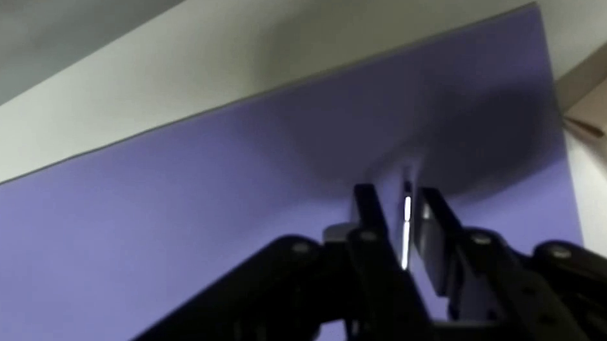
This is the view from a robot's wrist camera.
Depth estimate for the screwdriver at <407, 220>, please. About 18.2 cm.
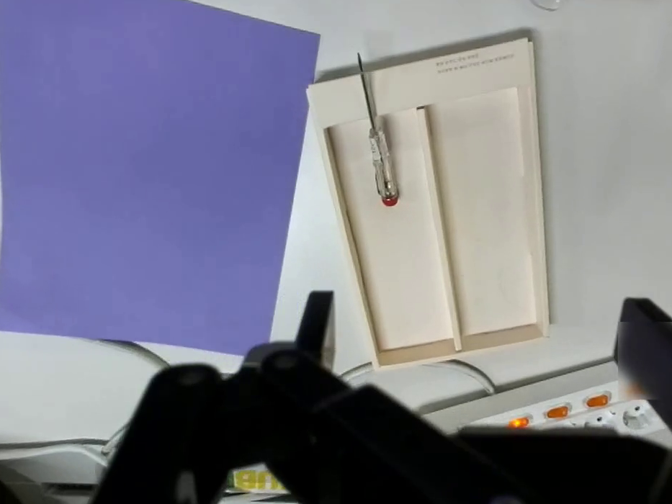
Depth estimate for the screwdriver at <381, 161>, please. About 46.7 cm.
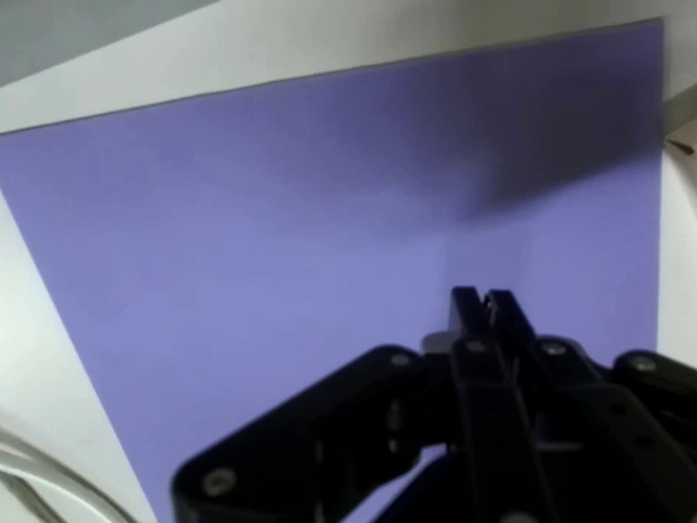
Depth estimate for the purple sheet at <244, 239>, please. About 23.1 cm.
